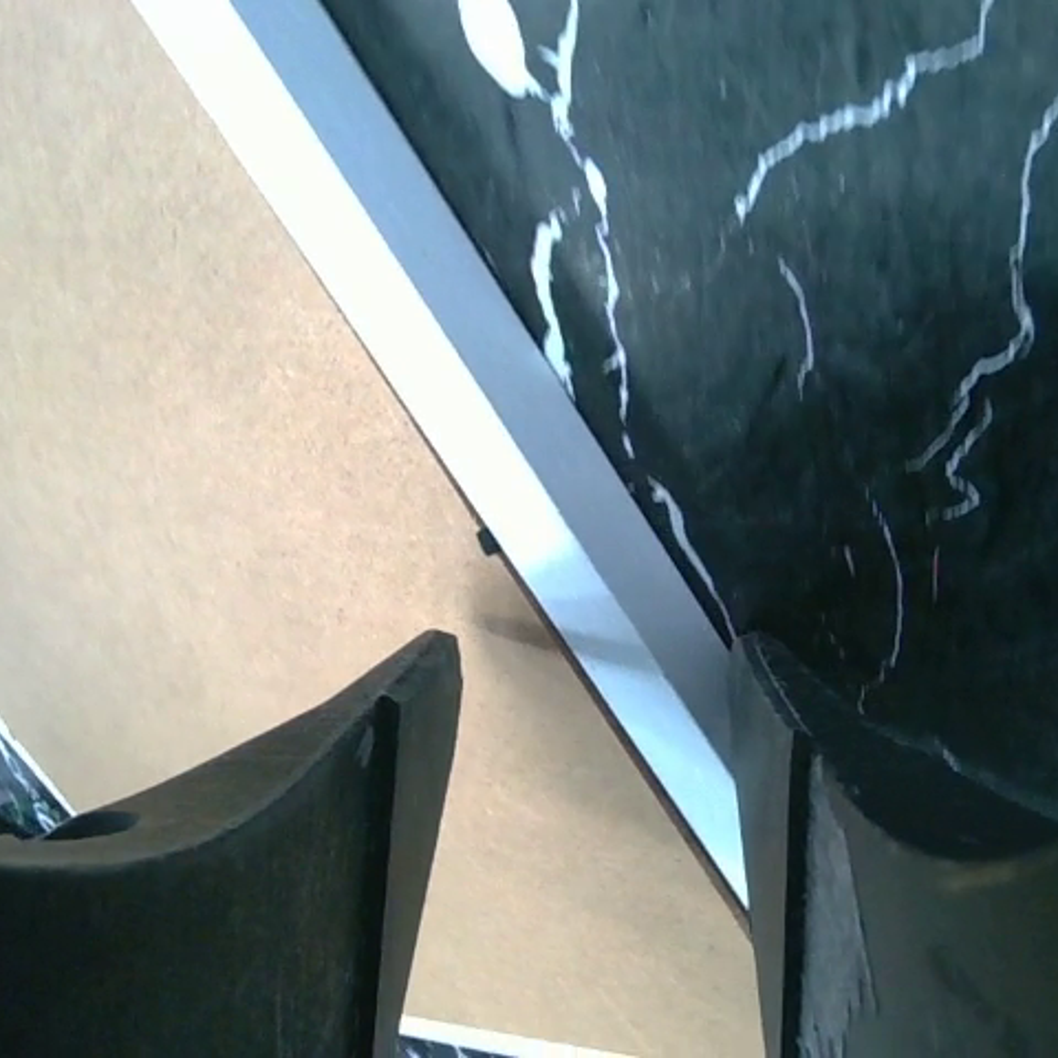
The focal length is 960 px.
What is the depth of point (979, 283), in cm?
10.3
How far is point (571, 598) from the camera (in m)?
0.15
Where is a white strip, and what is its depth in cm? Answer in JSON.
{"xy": [294, 104], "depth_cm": 12.3}
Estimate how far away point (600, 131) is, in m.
0.12
